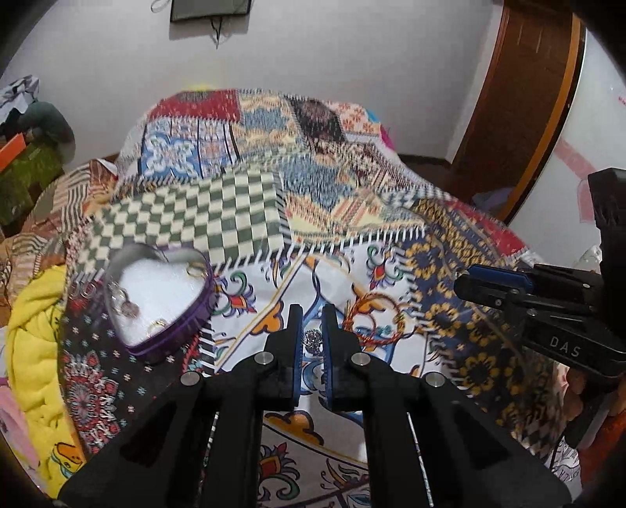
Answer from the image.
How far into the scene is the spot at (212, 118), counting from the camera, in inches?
18.9 in, roughly.
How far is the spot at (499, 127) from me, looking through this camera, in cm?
It's about 126.8 cm away.
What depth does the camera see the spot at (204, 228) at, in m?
Roughly 0.217 m from the viewpoint.
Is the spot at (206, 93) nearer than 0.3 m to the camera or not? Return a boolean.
false
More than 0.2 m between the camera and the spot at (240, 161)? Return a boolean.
true
